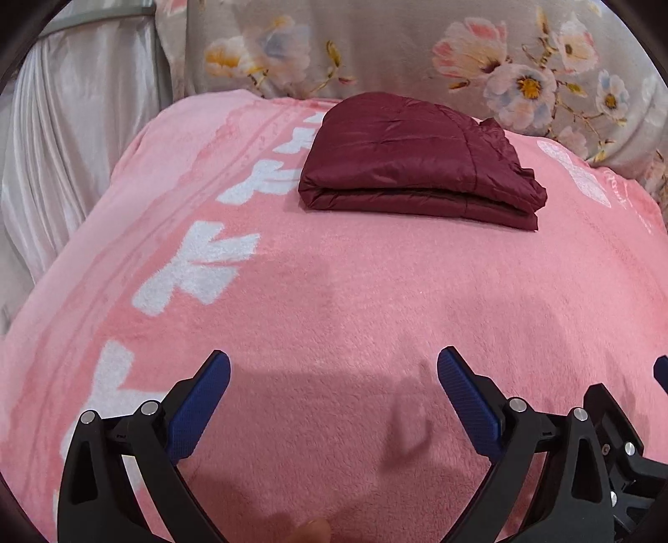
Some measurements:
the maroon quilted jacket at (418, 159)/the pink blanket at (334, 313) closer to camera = pink blanket
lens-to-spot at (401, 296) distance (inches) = 6
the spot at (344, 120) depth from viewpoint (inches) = 10
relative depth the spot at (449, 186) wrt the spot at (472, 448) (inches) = 4
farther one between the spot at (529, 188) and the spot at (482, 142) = spot at (482, 142)
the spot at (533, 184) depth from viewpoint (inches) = 7
